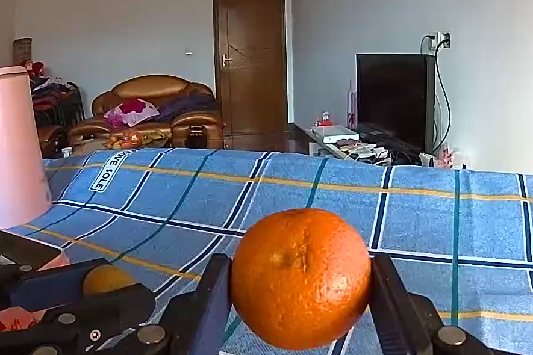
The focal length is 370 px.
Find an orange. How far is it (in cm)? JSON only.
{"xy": [301, 265], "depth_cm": 10.1}
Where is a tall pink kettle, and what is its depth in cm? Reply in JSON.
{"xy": [7, 183], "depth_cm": 38.4}
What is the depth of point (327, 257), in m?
0.102
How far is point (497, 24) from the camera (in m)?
1.213
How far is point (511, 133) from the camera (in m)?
1.244
